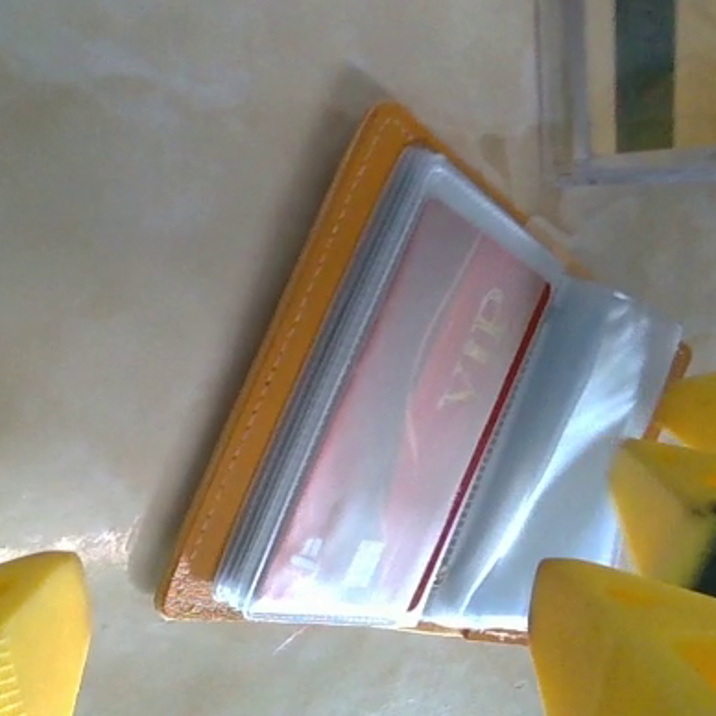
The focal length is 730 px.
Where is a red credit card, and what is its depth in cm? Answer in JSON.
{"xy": [362, 537], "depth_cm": 15.5}
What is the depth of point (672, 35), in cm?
15.9
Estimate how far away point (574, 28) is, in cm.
16.6
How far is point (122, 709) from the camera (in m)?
0.14
